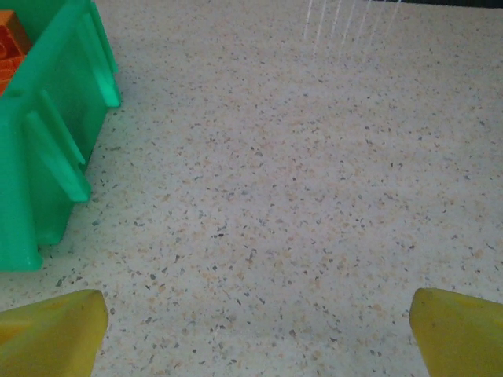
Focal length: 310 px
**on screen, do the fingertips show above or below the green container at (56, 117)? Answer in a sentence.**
In the photo, the fingertips are below the green container at (56, 117).

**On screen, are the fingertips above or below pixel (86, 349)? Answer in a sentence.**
The fingertips appear above pixel (86, 349) in the photo.

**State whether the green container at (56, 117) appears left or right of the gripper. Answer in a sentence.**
To reach the green container at (56, 117), the hand has to go left.

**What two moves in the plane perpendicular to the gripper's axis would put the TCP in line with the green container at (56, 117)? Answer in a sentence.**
To center the green container at (56, 117) on the tool axis, the gripper moves 9.6 cm to the left and 3.9 cm up.

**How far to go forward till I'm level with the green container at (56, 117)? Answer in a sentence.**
The fingertips would draw level with the green container at (56, 117) after a forward move of 7.9 cm.

